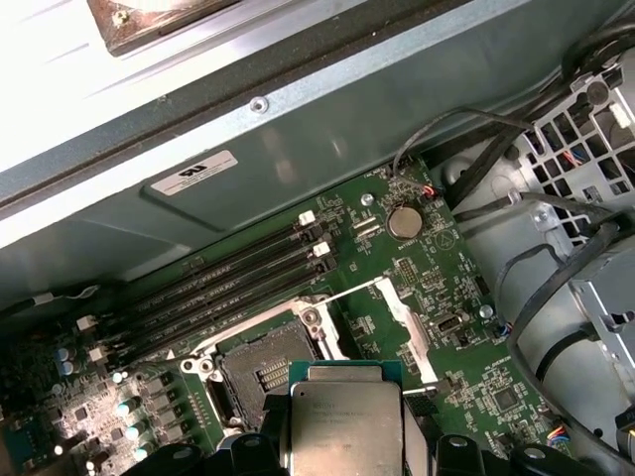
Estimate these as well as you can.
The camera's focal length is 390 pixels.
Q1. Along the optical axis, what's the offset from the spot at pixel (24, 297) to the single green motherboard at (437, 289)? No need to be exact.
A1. 0.05 m behind.

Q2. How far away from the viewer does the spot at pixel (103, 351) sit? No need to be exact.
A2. Maybe 0.23 m.

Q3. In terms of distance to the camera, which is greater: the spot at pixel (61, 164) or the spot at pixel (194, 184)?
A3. Looks like the spot at pixel (194, 184).

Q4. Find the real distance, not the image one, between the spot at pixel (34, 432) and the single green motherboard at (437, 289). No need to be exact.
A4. They're about 0.27 m apart.

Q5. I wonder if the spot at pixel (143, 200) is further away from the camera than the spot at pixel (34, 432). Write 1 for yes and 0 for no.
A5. 0

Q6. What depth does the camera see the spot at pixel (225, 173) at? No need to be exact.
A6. Roughly 0.15 m from the viewpoint.

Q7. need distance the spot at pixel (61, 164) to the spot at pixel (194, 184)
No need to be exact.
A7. Close to 0.05 m.

